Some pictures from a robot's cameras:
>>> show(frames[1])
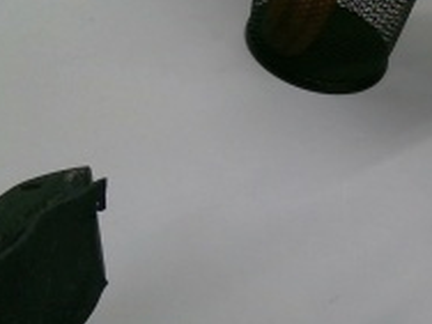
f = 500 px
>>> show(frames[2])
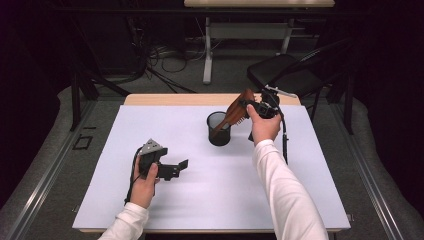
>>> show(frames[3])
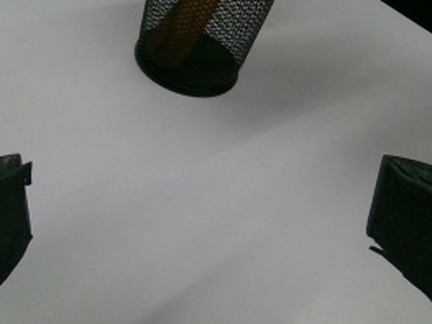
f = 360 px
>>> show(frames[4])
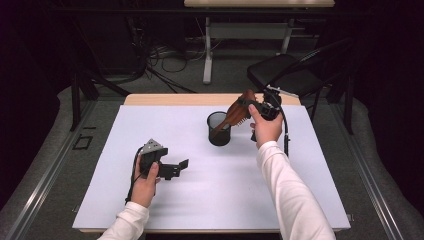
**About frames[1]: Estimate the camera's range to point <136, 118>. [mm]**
231

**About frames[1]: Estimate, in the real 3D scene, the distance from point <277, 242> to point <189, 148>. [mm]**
58

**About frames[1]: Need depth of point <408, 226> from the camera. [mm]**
205

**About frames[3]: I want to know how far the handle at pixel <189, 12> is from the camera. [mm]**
222

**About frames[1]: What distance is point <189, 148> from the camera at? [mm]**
222

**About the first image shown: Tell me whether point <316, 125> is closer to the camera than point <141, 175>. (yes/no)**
No.

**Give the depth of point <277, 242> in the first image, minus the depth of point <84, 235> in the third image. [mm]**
30

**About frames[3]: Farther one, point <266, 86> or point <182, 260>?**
point <266, 86>

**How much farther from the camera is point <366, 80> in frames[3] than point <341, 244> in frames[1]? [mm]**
164

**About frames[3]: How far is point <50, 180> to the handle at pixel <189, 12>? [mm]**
131

